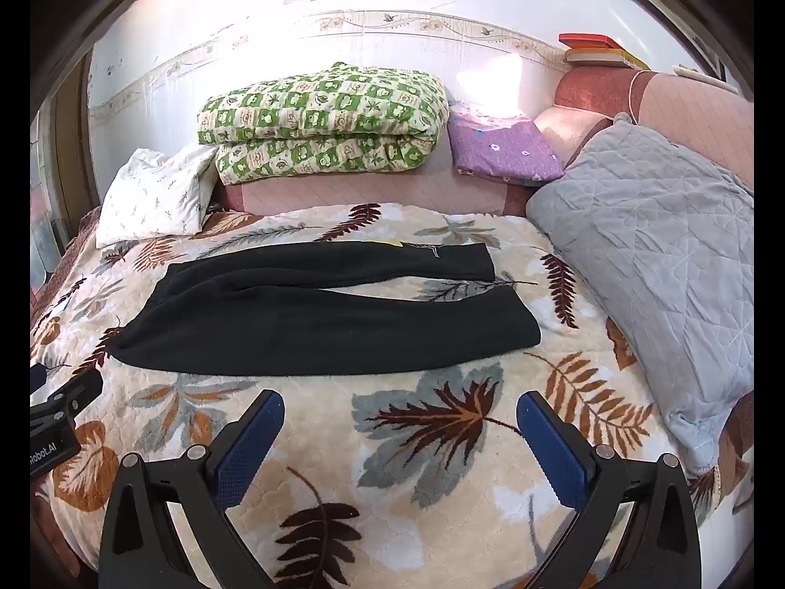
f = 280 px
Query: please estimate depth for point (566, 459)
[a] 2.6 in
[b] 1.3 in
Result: a
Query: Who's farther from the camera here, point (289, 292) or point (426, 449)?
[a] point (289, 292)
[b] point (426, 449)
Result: a
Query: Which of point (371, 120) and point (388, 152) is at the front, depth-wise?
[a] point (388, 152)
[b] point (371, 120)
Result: b
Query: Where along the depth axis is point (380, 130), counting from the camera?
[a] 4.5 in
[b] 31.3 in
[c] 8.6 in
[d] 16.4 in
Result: d
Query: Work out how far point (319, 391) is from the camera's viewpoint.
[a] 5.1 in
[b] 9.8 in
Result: b
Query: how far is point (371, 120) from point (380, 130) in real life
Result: 1.0 in
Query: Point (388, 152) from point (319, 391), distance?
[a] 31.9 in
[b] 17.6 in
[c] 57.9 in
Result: b
